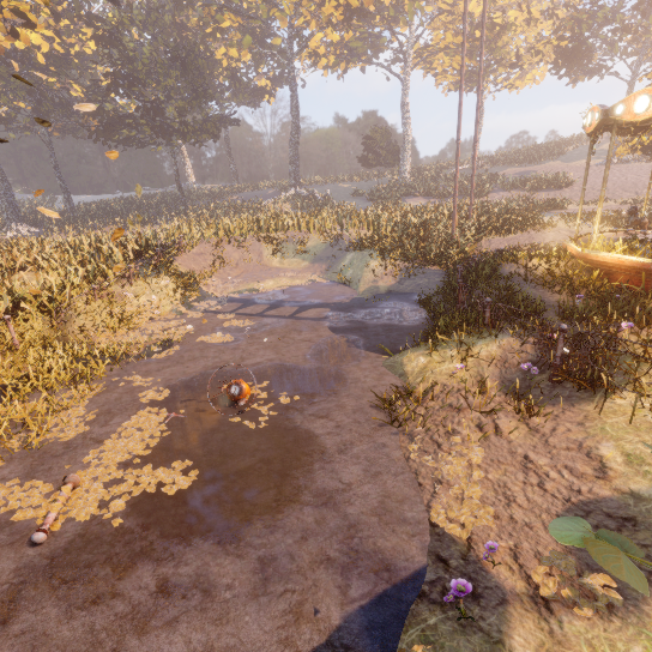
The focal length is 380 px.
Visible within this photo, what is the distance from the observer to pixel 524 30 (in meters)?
40.4

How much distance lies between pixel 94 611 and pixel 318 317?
9845 mm

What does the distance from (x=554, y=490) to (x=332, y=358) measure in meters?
5.55

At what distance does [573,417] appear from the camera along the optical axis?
6.25 metres

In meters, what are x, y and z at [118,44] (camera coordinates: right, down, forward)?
(-19.45, -26.16, 35.87)

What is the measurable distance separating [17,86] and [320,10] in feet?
97.8

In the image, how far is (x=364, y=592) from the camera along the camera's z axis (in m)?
3.92

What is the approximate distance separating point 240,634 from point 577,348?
717 cm

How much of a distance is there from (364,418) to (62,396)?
6.43 metres

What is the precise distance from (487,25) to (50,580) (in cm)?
5017

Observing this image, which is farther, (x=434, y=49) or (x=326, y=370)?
(x=434, y=49)

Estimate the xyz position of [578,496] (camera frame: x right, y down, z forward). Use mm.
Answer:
(3092, 2105, 4757)

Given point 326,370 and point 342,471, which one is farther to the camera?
point 326,370

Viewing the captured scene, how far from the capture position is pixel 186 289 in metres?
15.9

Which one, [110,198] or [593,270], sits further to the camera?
[110,198]

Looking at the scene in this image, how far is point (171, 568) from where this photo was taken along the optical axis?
14.0 feet

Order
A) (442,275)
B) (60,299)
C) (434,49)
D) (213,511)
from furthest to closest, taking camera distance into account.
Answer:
(434,49), (442,275), (60,299), (213,511)

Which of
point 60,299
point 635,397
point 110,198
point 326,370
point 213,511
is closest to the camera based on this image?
point 213,511

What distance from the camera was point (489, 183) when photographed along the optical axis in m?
35.0

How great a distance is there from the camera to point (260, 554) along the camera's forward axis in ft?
14.4

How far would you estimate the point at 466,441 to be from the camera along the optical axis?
5914 millimetres

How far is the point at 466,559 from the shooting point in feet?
13.6

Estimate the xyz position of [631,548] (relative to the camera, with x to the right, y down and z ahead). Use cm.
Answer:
(143, 105, 183)
